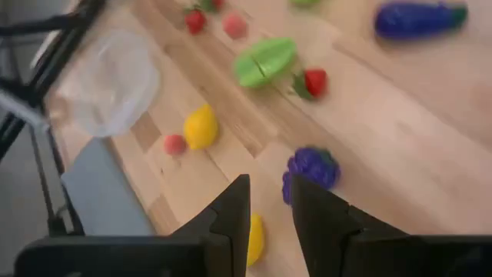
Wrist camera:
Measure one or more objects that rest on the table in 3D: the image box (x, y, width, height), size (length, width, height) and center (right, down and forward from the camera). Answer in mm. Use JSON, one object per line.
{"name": "red toy strawberry", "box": [293, 68, 34, 32], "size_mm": [34, 27, 32], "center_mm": [71, -54, 269]}
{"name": "green toy fruit", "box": [234, 38, 62, 50], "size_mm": [73, 44, 38], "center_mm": [27, -85, 297]}
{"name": "yellow toy lemon", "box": [184, 104, 34, 45], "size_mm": [57, 33, 38], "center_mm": [-50, -13, 322]}
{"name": "small pink ball", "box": [222, 12, 26, 27], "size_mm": [26, 25, 22], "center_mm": [-15, -155, 348]}

